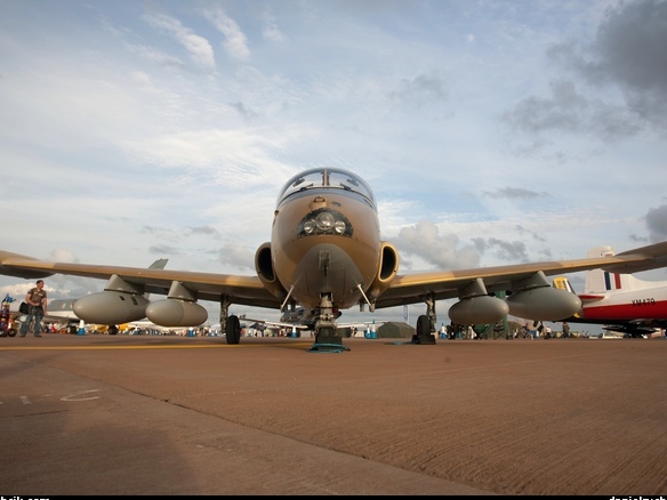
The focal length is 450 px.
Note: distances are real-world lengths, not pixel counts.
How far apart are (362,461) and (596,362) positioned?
245 inches

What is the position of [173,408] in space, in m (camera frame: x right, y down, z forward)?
(-0.99, 0.98, 2.75)

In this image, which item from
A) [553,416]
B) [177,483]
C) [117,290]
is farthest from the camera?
[117,290]

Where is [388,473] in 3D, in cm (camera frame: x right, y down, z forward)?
(19, 77, 155)

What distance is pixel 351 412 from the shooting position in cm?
268

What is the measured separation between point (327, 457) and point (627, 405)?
229 cm

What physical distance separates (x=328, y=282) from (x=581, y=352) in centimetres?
572

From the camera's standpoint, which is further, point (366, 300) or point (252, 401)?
point (366, 300)

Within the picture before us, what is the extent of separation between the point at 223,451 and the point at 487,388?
2665 mm

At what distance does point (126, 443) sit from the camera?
193 centimetres

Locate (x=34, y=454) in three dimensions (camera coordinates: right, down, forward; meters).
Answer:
(-1.18, 0.81, 1.75)

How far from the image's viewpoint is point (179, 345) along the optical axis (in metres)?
13.4

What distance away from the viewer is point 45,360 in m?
6.39

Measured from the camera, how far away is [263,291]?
13.8 m

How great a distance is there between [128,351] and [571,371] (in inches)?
329

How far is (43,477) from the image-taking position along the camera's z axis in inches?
58.4

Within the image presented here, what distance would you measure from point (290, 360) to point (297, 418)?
4686mm

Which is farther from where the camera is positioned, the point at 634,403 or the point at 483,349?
the point at 483,349

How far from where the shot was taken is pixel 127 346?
471 inches

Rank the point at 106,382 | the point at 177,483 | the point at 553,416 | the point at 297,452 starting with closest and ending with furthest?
1. the point at 177,483
2. the point at 297,452
3. the point at 553,416
4. the point at 106,382

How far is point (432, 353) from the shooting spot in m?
9.41

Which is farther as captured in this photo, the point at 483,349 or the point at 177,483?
the point at 483,349

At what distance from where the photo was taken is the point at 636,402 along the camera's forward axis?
307 centimetres
